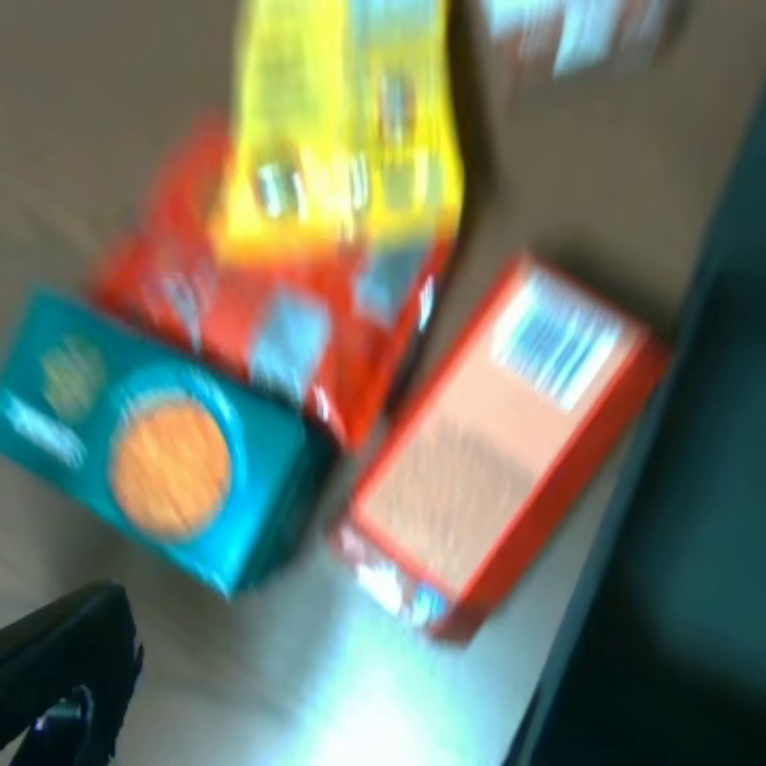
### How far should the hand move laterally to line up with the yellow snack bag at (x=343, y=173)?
Close to 52 mm to the left.

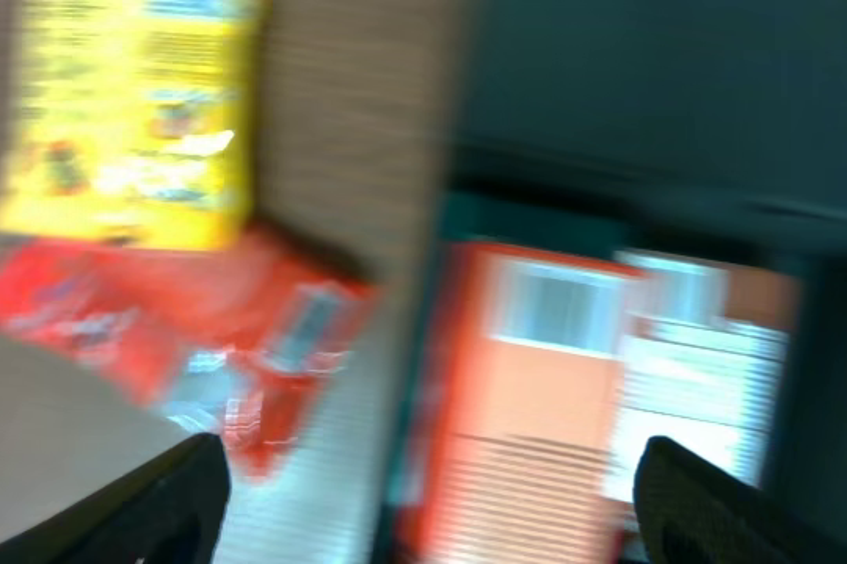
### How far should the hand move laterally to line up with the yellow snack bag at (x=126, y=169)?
Close to 140 mm to the left.

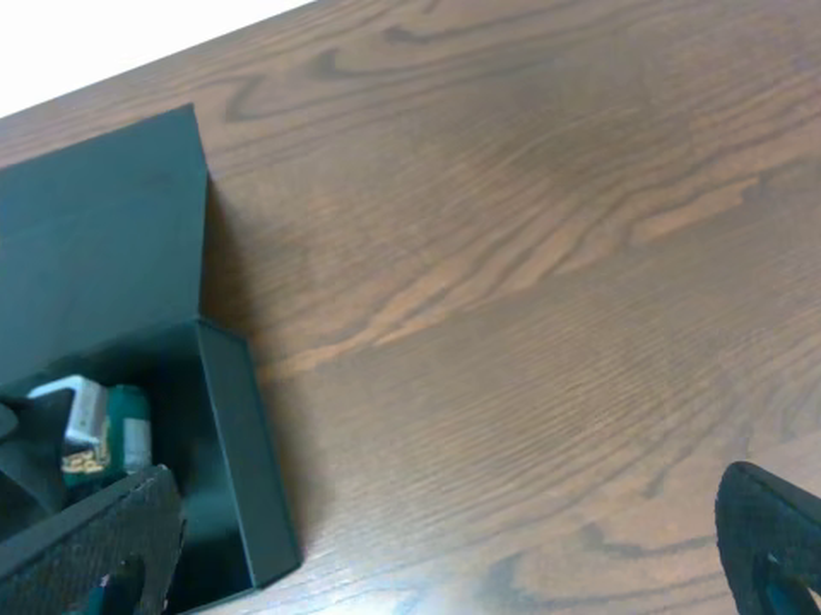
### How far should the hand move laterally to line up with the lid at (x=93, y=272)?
Close to 271 mm to the left.

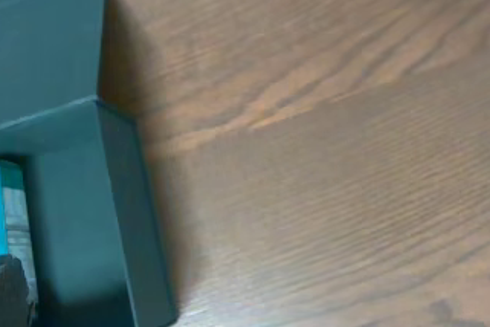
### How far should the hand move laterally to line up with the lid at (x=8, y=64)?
Close to 223 mm to the left.

